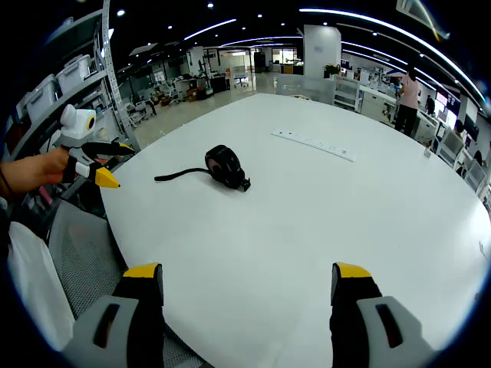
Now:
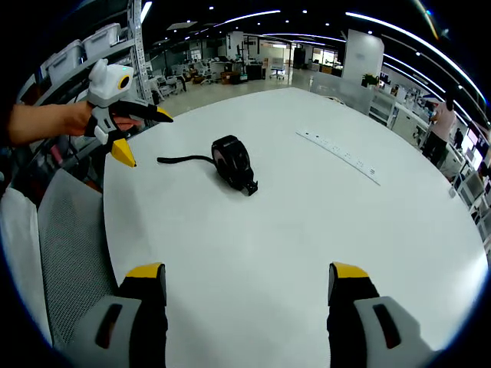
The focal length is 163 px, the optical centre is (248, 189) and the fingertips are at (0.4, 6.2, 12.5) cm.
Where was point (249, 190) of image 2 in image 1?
[244, 187]
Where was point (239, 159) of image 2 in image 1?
[232, 162]
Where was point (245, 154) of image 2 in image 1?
[235, 157]
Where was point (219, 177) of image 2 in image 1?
[216, 182]
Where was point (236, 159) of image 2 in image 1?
[229, 163]
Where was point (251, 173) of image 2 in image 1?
[242, 173]
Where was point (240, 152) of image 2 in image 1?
[231, 157]
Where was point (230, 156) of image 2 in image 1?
[224, 161]
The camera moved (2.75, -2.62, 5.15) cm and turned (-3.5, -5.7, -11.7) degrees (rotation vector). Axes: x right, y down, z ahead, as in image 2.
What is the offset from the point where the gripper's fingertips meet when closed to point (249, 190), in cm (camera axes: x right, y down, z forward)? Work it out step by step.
In image 1: (244, 187)
Lens distortion: small
Corrected for the turn = (244, 187) rotated by (3.5, 5.7, 11.7) degrees = (262, 178)
Shift in x = 262 - 249 = 13 px
Pixels from centre = 262 - 248 = 14 px
Depth = (focal length × move right - pixels from centre × move ahead) / shift = (163 × 2.75 - 14 × 5.15) / 13 = (448.25 - 72.1) / 13 = 376.15 / 13 = 28.9 cm
Right of the camera = (x - centre x) × depth / focal length = (249 - 248) × 28.9 / 163 = 0.2 cm
Down from the camera = (y - centre y) × depth / focal length = (190 - 189) × 28.9 / 163 = 0.2 cm
Offset = (right, down, depth) - fingertips = (0.2, 0.2, 28.9) - (0.4, 6.2, 12.5) = (-0.2, -6.0, 16.4) cm
Would the fingertips close on that exact spot? no
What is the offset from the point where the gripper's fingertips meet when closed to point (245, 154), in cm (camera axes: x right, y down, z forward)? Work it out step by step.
In image 1: (235, 157)
Lens distortion: small
Corrected for the turn = (235, 157) rotated by (3.5, 5.7, 11.7) degrees = (259, 146)
Shift in x = 259 - 245 = 14 px
Pixels from centre = 259 - 248 = 11 px
Depth = (focal length × move right - pixels from centre × move ahead) / shift = (163 × 2.75 - 11 × 5.15) / 14 = (448.25 - 56.65) / 14 = 391.6 / 14 = 28.0 cm
Right of the camera ≈ -0.6 cm
Down from the camera ≈ -6.2 cm
Offset = (right, down, depth) - fingertips = (-0.6, -6.2, 28.0) - (0.4, 6.2, 12.5) = (-1.0, -12.4, 15.5) cm
Would the fingertips close on that exact spot? no
